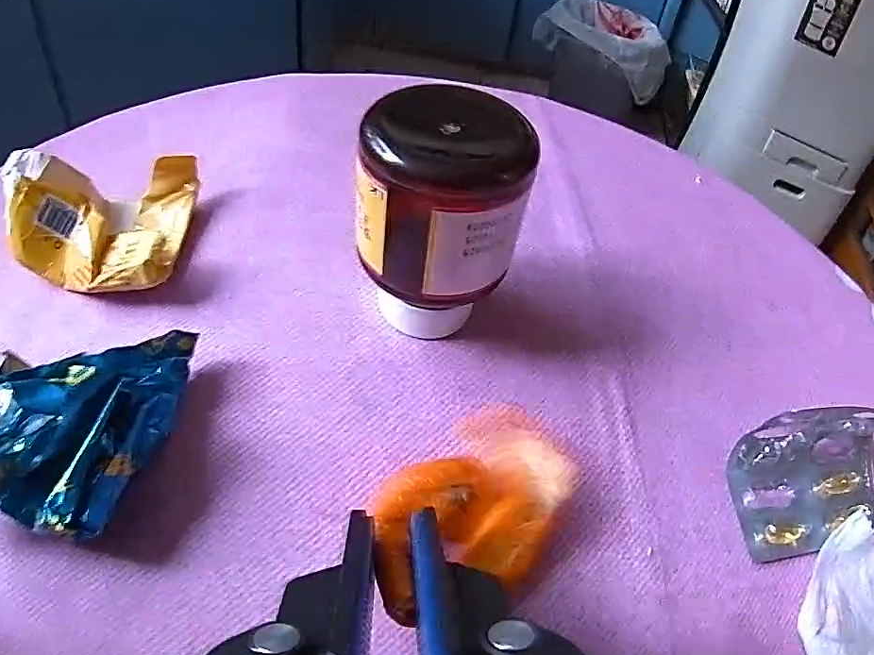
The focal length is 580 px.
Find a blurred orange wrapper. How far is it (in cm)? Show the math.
Location: (486, 494)
Edges: (425, 460), (517, 584)
Size in the image = √((517 - 425)² + (584 - 460)²) = 154 px
Actual size ≈ 3.9 cm
Distance = focal length × actual size / size in the image = 580 × 3.9 / 154 = 14.7 cm
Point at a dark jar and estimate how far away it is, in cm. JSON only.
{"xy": [444, 201], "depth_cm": 12.1}
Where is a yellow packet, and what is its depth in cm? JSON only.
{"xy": [90, 229], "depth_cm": 17.2}
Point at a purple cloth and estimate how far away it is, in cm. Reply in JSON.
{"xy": [628, 324], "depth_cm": 18.4}
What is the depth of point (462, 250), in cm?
13.3
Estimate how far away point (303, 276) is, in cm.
18.7
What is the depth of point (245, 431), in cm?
15.6
